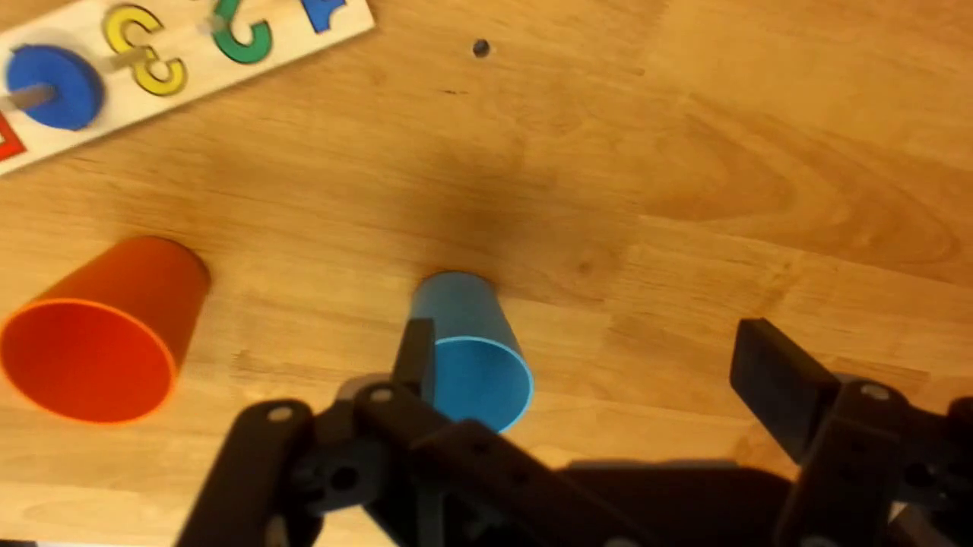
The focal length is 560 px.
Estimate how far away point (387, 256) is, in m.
0.348
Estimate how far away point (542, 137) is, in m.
0.319
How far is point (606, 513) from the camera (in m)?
0.073
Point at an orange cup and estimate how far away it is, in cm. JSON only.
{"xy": [96, 339], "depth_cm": 31.5}
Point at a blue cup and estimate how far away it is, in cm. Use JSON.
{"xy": [484, 381], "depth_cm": 34.0}
